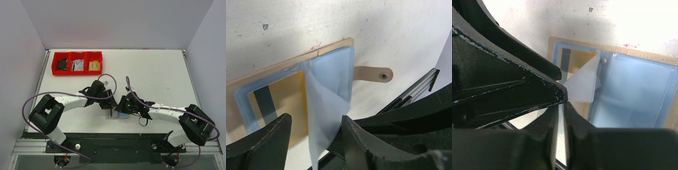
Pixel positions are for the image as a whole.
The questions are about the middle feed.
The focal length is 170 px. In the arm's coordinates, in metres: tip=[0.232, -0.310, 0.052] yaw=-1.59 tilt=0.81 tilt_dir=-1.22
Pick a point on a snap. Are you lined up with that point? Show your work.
Snap: pixel (372, 74)
Going straight down, the gripper lands at: (288, 98)
Offset right in the picture ≈ 0.115 m
Offset up in the picture ≈ -0.006 m (as if seen from straight overhead; perspective puts the point's pixel above the landing spot)
Picture right, in the arm's axes = (cos(yaw), sin(yaw)) = (cos(-1.59), sin(-1.59)) = (-0.019, -1.000)
Picture up, in the arm's axes = (-sin(yaw), cos(yaw)) = (1.000, -0.019)
Move = offset right × picture right + offset up × picture up = 0.115 × (-0.019, -1.000) + (-0.006) × (1.000, -0.019) = (-0.008, -0.115) m
New position = tip + move = (0.232, -0.310) + (-0.008, -0.115) = (0.224, -0.425) m
Distance to move = √((-0.008)² + (-0.115)²) = 0.115 m
Lined up (within 0.02 m)? 0.115 ≥ 0.02, so no
